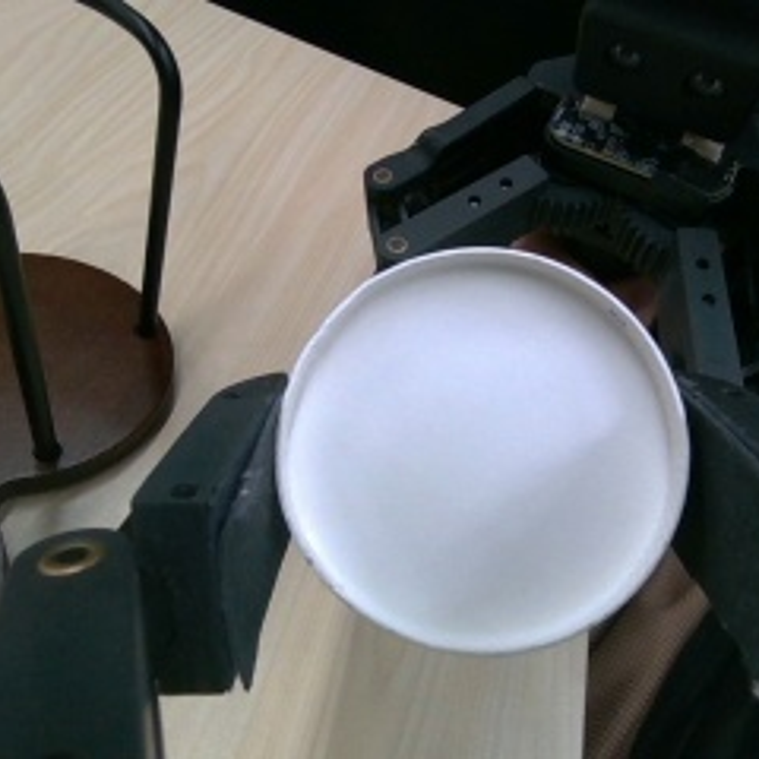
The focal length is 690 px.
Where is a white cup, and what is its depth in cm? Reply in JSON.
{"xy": [482, 450], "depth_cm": 7.9}
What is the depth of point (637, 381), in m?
0.079
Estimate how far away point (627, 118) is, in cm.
17.6
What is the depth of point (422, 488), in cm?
8.0
